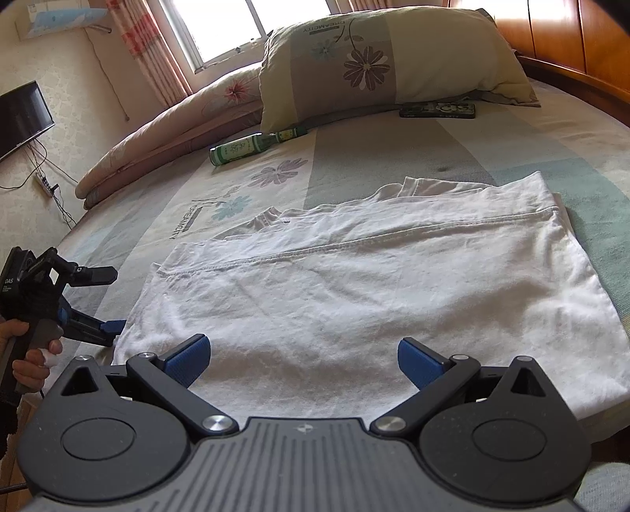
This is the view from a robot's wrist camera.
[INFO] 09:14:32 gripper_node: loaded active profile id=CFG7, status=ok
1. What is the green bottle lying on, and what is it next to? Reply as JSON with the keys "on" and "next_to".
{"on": "bed", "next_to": "pillow"}
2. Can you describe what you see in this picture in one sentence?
A white piece of cloth is spread out on a bed in a bedroom, with my gripper in front of it and a hand holding another black gripper at the left.
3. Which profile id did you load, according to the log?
The loaded profile id is CFG7.
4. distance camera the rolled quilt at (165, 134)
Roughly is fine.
92 cm
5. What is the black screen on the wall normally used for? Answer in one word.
Watching
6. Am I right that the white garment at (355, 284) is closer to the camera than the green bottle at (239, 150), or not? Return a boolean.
true
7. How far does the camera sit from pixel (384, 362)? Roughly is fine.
18 cm
